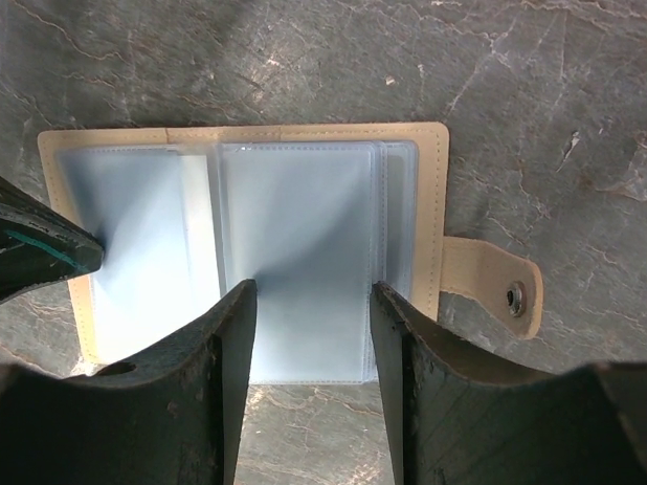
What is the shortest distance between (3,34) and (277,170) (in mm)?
117

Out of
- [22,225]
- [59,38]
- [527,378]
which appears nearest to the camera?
[527,378]

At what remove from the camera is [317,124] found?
0.484ft

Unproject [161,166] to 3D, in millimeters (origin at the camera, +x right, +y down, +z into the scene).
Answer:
(-61, -29, 154)

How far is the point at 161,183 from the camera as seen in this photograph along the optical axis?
0.156m

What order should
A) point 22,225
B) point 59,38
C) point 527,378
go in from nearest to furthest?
point 527,378, point 22,225, point 59,38

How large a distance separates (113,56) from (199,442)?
0.141 meters

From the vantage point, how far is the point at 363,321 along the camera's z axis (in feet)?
0.544

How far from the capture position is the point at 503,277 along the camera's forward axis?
0.422ft

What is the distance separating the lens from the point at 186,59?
0.481ft

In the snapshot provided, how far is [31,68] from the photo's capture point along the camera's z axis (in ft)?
0.508

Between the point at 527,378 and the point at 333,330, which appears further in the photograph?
the point at 333,330

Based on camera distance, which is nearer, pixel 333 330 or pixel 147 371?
pixel 147 371

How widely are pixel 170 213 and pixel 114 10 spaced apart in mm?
75

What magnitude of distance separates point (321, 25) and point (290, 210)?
6.4 cm

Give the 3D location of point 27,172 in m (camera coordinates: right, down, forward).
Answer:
(-0.124, -0.029, 0.168)

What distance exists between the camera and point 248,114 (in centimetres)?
15.0

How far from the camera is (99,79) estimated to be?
0.153 meters

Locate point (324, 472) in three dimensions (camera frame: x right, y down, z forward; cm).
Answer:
(0.0, 10.9, 19.4)

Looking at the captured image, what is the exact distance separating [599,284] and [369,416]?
0.106 meters

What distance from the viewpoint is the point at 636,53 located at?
129 mm

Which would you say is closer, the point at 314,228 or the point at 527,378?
the point at 527,378

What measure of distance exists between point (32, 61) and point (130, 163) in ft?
0.178
